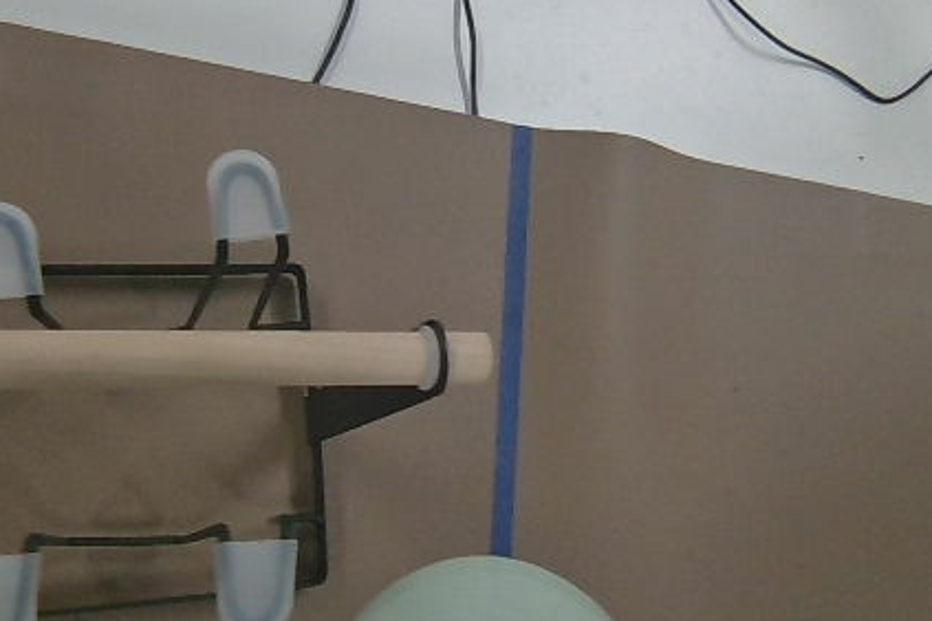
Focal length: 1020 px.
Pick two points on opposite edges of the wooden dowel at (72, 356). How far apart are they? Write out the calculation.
True span ≈ 1.3 cm
Edges: (72, 331), (72, 386)
Apparent span = 386 - 331 = 55 px
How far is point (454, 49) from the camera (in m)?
0.61
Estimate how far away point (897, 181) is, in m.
0.69
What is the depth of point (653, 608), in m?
0.46
